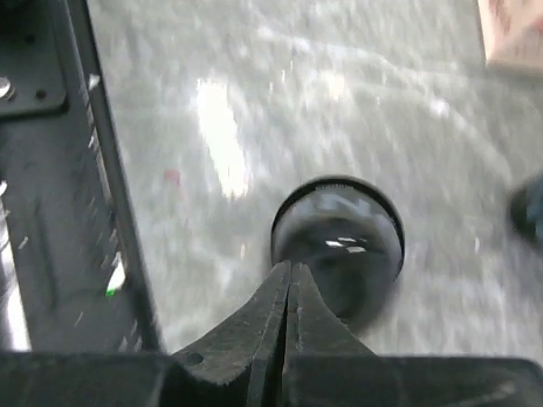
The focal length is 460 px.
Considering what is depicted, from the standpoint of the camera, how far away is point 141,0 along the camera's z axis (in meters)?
0.354

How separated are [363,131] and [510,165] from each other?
0.468 feet

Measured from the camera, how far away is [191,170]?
331mm

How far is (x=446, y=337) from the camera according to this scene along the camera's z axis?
0.342m

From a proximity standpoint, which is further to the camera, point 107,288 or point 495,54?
point 495,54

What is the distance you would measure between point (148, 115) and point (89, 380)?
317 mm

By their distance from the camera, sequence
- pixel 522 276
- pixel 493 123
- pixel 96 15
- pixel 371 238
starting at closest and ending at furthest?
1. pixel 371 238
2. pixel 96 15
3. pixel 522 276
4. pixel 493 123

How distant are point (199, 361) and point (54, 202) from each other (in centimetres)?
26.4

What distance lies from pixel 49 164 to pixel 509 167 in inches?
14.31

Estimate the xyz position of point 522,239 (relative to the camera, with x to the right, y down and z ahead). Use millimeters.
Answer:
(214, 30, 375)

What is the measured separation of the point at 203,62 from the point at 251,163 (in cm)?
8.5

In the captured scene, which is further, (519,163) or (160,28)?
(519,163)

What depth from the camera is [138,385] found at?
0.109 ft

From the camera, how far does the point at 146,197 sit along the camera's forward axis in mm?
320

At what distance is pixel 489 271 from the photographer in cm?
36.4

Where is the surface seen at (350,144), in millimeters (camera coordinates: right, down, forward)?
(63, -47, 363)

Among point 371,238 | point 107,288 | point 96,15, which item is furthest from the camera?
point 96,15

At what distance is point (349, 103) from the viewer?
0.372 meters

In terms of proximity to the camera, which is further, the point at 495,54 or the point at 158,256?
the point at 495,54

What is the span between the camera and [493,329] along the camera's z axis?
1.155 ft

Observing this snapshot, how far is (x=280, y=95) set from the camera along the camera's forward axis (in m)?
0.360

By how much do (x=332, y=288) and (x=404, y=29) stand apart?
0.270 metres

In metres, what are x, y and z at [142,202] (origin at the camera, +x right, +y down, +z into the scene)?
(-0.087, 0.000, 0.318)
